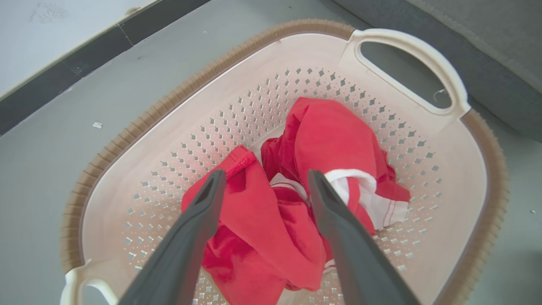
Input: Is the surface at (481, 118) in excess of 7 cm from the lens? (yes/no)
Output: Yes
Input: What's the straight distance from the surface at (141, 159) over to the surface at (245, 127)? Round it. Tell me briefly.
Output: Close to 12 cm.
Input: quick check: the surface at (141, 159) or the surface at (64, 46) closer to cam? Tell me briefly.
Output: Pretty sure it's the surface at (141, 159).
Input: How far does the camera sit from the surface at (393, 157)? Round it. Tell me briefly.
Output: Roughly 22 cm.
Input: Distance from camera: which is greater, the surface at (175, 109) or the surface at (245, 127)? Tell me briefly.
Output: The surface at (245, 127) is the more distant one.
